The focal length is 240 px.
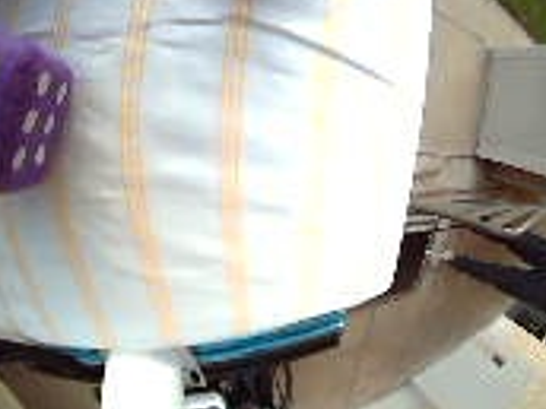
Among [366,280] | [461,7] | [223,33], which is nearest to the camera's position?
[223,33]

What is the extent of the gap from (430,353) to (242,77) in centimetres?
319.5

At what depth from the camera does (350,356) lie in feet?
5.234

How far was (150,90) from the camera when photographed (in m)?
0.136

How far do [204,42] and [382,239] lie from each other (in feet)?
0.742

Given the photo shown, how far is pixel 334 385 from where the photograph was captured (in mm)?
1717

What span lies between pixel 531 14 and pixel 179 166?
2.444 metres

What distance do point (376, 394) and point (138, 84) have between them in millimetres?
3207

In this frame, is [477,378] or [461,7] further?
[477,378]

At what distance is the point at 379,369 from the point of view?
1.842 meters

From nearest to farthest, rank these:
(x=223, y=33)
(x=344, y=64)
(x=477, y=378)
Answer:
(x=223, y=33)
(x=344, y=64)
(x=477, y=378)

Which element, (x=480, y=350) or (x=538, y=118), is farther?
(x=480, y=350)

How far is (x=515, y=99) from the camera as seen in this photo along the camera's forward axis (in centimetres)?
83.6

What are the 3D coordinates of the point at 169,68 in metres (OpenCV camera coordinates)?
(-0.069, -0.080, 0.133)

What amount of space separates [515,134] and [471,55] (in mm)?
582

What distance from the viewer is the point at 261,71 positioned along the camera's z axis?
5.73 inches

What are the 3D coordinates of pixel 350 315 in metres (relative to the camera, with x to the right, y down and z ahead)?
(0.454, 0.716, 1.400)

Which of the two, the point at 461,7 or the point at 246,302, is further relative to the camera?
the point at 461,7

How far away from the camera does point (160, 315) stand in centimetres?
19.5

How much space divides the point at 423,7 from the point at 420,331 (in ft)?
8.062

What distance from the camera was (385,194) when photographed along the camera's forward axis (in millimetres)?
205

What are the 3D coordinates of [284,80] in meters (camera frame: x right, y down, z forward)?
(0.004, -0.083, 0.151)

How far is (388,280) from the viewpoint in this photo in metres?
0.250
